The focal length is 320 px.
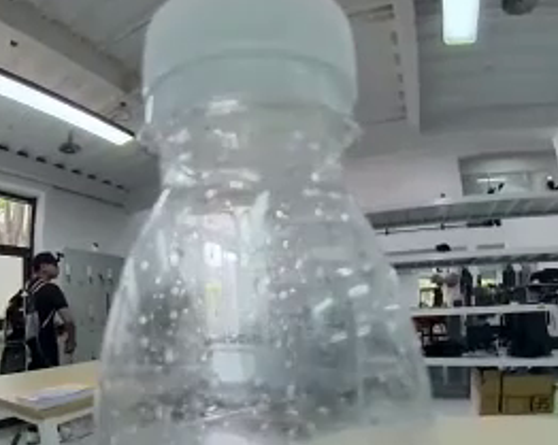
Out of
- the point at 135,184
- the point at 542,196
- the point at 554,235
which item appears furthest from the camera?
the point at 554,235

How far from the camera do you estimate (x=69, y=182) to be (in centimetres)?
361.1

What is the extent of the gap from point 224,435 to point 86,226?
4456 millimetres

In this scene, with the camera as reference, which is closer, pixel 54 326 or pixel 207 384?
pixel 207 384

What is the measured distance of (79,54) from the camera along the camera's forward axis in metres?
1.92

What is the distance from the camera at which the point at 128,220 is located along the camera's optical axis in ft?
14.64

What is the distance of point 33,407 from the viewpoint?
31.43 inches

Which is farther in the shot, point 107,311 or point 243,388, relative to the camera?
point 107,311

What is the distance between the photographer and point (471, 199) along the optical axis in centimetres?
229.5

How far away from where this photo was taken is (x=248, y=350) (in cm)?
5.8

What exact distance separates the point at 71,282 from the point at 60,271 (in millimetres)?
161

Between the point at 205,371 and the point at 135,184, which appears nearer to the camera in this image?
the point at 205,371

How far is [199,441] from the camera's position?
0.05 meters

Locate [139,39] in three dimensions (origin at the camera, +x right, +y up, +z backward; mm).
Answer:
(-912, 1270, -2059)

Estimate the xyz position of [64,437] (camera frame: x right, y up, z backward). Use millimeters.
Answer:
(-1903, -1723, -2032)

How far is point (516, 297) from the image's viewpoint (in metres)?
2.29

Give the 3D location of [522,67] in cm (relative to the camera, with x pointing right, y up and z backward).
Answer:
(189.1, 136.6, -221.7)

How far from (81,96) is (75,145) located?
40.5 centimetres

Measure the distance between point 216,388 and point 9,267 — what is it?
14.032ft

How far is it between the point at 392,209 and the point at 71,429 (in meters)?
3.42

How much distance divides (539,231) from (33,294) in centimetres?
783.0

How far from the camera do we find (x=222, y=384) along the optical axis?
5.6cm

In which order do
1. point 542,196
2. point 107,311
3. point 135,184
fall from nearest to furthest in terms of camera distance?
point 542,196
point 107,311
point 135,184
